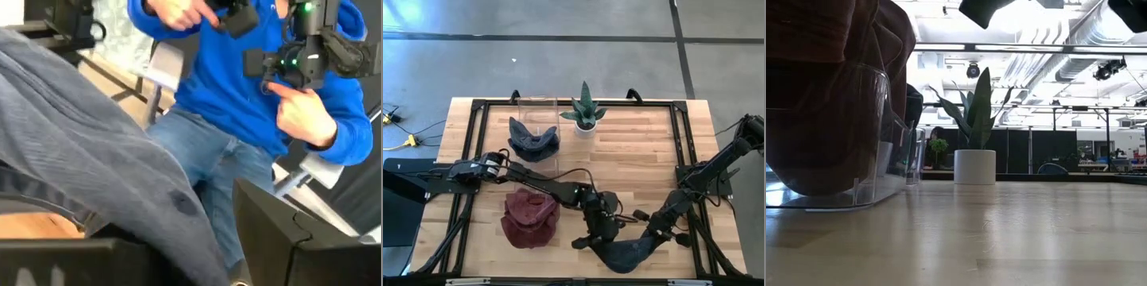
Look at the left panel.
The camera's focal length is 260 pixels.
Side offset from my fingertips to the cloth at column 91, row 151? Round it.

4 cm to the left.

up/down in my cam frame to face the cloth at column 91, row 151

Up.

